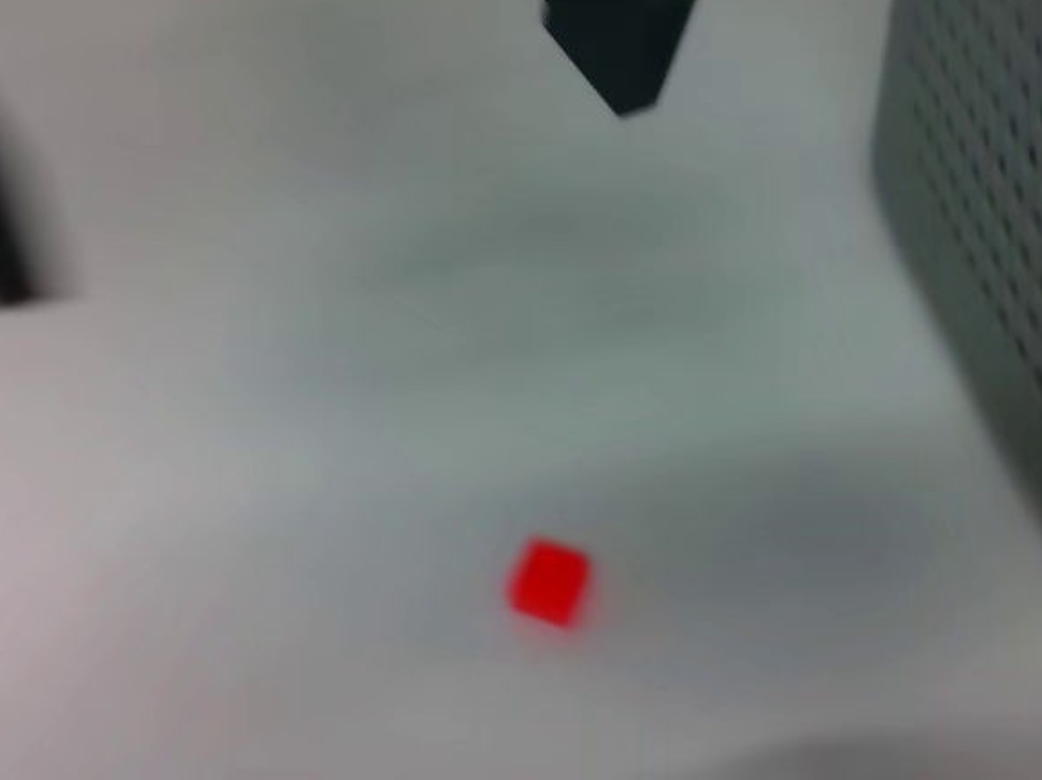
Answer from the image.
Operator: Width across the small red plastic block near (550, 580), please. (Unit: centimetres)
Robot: 1.7 cm.
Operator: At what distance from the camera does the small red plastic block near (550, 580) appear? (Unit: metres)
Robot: 0.263 m.
